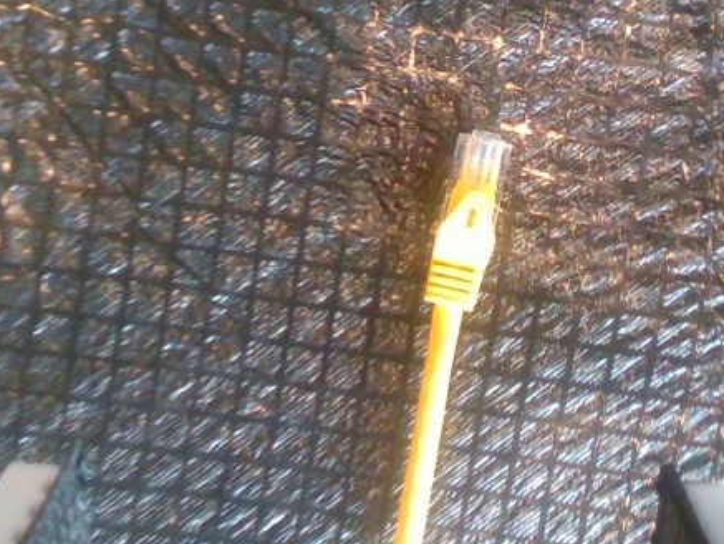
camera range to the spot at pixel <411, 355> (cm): 22.4
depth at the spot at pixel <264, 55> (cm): 21.3
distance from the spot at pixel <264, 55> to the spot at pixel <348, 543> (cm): 10.9
